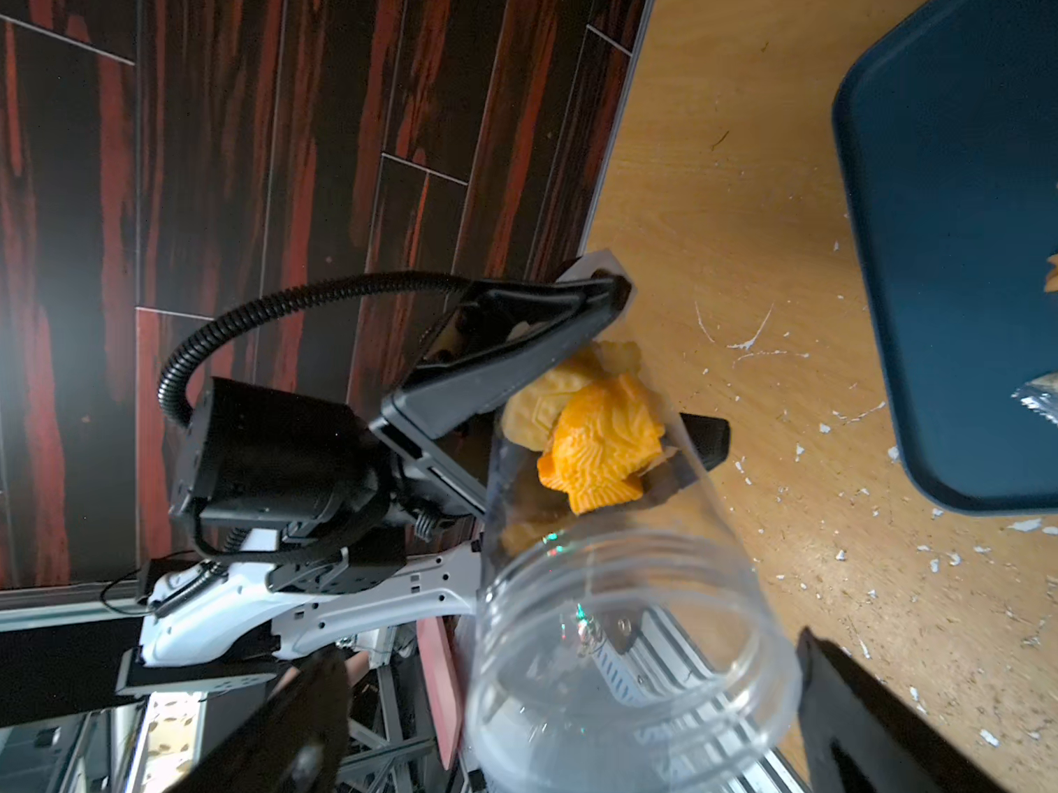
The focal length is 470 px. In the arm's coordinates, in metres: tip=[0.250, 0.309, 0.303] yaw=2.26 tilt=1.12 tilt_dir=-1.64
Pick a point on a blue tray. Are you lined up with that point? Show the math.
Blue tray: pixel (980, 102)
Spot straight below the gripper: (570, 670)
Offset right in the picture ≈ 0.018 m
Offset up in the picture ≈ 0.259 m
Picture right, in the arm's axes = (cos(yaw), sin(yaw)) = (cos(2.26), sin(2.26)) = (-0.636, 0.772)
Picture up, in the arm's axes = (-sin(yaw), cos(yaw)) = (-0.772, -0.636)
Move = offset right × picture right + offset up × picture up = 0.018 × (-0.636, 0.772) + 0.259 × (-0.772, -0.636) = (-0.211, -0.151) m
New position = tip + move = (0.250, 0.309) + (-0.211, -0.151) = (0.039, 0.158) m
Distance to move = √((-0.211)² + (-0.151)²) = 0.259 m
Lined up (within 0.02 m)? 0.259 ≥ 0.02, so no
